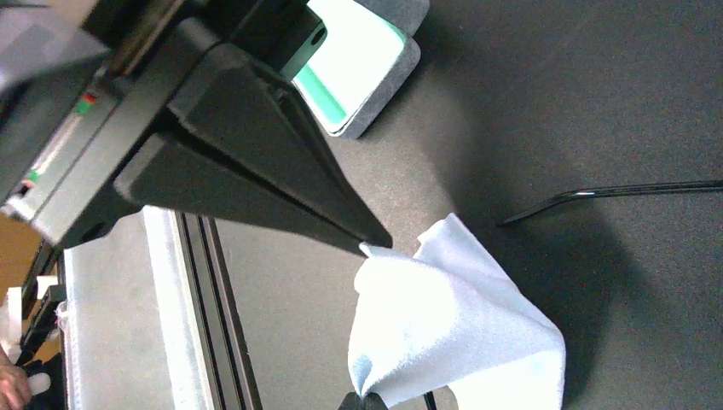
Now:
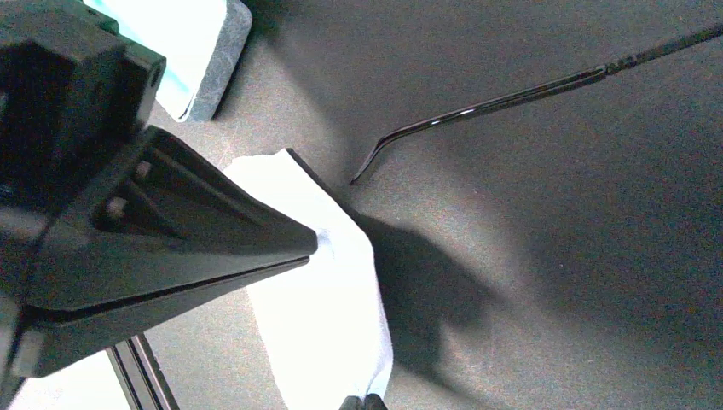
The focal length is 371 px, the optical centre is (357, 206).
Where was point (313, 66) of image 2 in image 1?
[478, 108]
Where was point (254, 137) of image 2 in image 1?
[399, 161]
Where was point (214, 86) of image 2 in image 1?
[371, 110]
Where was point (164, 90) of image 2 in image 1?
[320, 104]
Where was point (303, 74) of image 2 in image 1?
[465, 114]
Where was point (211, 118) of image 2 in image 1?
[360, 135]
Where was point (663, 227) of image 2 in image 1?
out of view
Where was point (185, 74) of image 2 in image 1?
[340, 93]
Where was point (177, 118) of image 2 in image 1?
[331, 132]
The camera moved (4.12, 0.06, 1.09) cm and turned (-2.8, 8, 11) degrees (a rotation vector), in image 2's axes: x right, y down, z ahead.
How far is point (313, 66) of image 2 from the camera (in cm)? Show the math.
Same point in image 1: (478, 108)
Lens distortion: small
Without the rotation = (478, 108) rotated by (2.8, -8, -11) degrees = (403, 76)
Shift in x = 403 − 313 = 90 px
Pixels from centre = 403 − 357 = 46 px
Depth = (focal length × move right − pixels from centre × move ahead) / shift = (371 × 4.12 − 46 × 1.09) / 90 = (1528.52 − 50.14) / 90 = 1478.38 / 90 = 16.4 cm
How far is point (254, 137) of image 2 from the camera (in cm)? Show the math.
Same point in image 1: (399, 161)
Lens distortion: small
Without the rotation = (399, 161) rotated by (2.8, -8, -11) degrees = (336, 141)
Shift in x = 336 − 254 = 82 px
Pixels from centre = 336 − 357 = -21 px
Depth = (focal length × move right − pixels from centre × move ahead) / shift = (371 × 4.12 − (-21) × 1.09) / 82 = (1528.52 − (-22.89)) / 82 = 1551.41 / 82 = 18.9 cm
